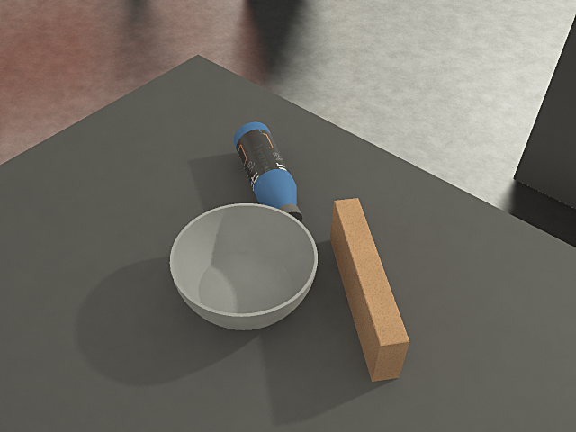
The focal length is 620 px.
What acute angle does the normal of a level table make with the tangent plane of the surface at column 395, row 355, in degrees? 0°
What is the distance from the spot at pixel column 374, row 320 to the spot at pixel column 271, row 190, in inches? 8.4 in
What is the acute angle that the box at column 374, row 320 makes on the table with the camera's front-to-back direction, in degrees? 11°
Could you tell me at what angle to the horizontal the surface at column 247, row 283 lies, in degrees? 0°
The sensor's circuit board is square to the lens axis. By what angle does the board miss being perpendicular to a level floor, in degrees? 46°
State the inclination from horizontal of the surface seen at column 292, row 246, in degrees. 66°
